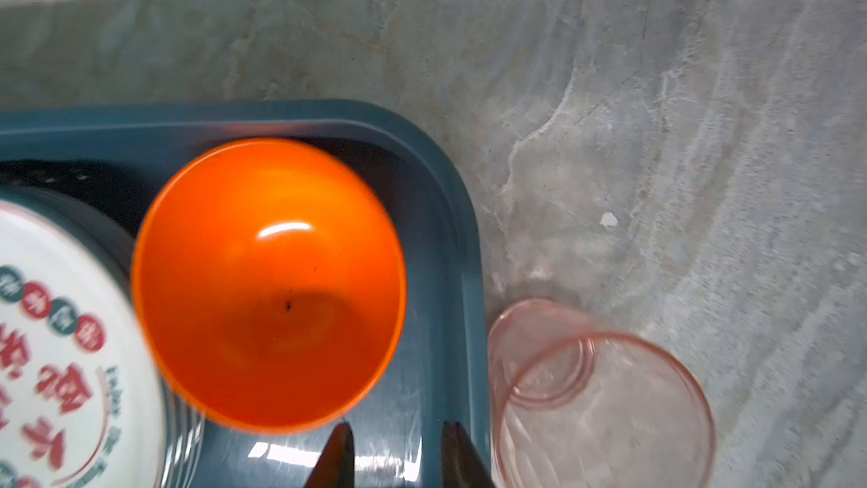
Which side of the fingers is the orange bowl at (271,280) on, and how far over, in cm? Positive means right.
-6.2

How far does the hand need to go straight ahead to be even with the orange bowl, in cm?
10.2

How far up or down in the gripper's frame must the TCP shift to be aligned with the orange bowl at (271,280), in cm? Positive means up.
-2.3

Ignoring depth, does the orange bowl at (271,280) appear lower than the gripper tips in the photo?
no

